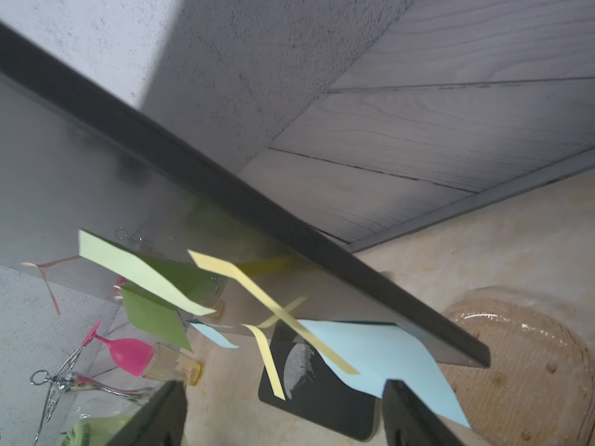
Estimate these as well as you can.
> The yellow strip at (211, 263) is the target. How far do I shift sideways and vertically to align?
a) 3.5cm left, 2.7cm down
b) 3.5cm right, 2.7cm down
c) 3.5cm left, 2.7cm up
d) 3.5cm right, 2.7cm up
c
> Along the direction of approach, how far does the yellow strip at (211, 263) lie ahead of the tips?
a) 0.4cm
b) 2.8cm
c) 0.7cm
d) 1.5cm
b
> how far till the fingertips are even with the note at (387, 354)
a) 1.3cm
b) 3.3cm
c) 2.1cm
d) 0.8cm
b
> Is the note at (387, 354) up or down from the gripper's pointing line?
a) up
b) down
b
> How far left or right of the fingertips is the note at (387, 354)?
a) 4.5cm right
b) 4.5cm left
a
